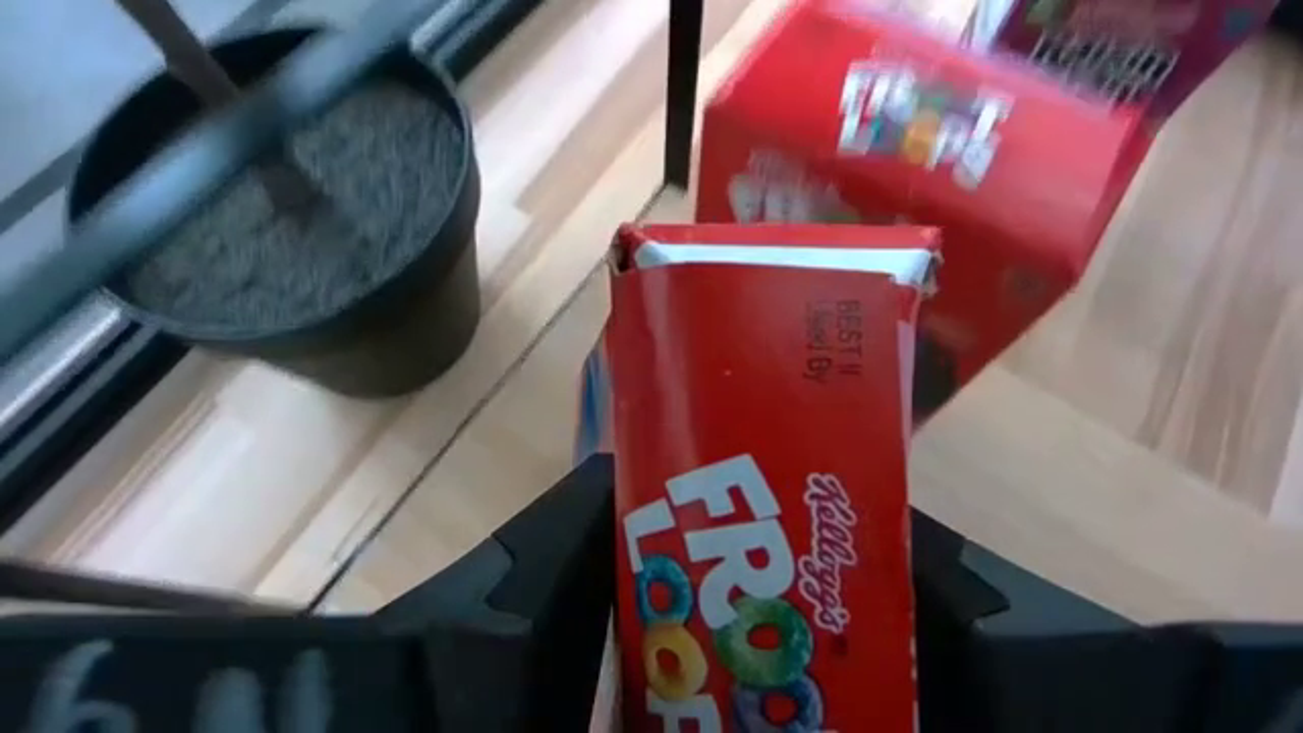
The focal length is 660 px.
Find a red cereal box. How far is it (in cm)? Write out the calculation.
Location: (764, 469)
Edges: (615, 475), (906, 484)
Size in the image = sqrt((906 - 615)^2 + (484 - 475)^2) = 291 px
Real size ≈ 3.2 cm
Depth = focal length * real size / size in the image = 660 * 3.2 / 291 = 7.3 cm
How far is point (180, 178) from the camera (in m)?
0.09
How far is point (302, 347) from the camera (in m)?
0.18
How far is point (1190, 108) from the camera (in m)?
0.33
